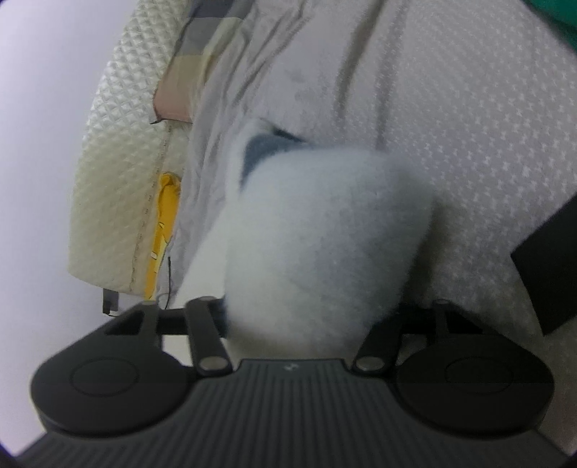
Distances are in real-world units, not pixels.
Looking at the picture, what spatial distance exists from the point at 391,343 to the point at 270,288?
4.3cm

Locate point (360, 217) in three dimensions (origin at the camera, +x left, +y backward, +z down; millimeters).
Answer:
(-21, -82, -2)

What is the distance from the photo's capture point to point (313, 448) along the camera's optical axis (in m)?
0.033

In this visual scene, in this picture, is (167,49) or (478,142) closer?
(478,142)

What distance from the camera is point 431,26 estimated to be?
0.111 meters

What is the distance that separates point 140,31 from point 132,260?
3.154 feet

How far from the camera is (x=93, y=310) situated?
1061mm

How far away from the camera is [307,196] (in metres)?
0.084

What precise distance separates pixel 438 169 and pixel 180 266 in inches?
24.76

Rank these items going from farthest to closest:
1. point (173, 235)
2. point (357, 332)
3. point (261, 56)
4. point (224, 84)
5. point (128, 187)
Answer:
point (128, 187)
point (173, 235)
point (224, 84)
point (261, 56)
point (357, 332)

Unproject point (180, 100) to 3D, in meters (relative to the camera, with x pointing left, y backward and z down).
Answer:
(0.371, -0.749, -0.402)

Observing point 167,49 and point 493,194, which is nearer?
point 493,194

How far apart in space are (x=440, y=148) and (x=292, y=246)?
0.082 m

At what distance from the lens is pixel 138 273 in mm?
1028

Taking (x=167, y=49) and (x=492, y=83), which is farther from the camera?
(x=167, y=49)

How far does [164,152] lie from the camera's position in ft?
3.021

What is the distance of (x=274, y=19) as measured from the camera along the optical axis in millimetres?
456

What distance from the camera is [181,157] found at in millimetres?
950

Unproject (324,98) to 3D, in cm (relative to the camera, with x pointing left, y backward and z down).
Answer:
(-2.5, -20.3, -10.4)

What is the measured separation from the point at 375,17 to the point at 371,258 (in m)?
0.201

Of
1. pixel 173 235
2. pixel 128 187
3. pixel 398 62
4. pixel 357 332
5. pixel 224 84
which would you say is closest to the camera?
pixel 357 332

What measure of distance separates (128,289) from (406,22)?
4.320 feet

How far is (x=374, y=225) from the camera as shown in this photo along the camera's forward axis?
83 mm
